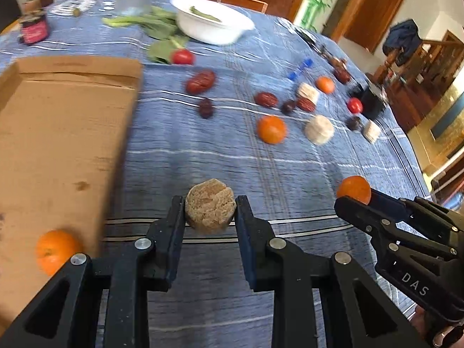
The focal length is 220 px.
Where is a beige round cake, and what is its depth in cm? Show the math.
Pixel: (210, 202)
Edges: (205, 181), (214, 231)
Size in the image = √((214 - 205)² + (231 - 181)²) = 51 px
Actual size ≈ 2.8 cm
Depth = focal length × actual size / size in the image = 220 × 2.8 / 51 = 12.1 cm
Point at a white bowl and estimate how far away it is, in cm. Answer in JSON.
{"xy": [225, 32], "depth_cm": 31.9}
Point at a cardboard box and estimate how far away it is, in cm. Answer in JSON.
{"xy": [29, 166], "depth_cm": 15.8}
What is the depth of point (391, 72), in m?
2.192
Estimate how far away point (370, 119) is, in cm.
33.3
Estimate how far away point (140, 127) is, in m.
0.218
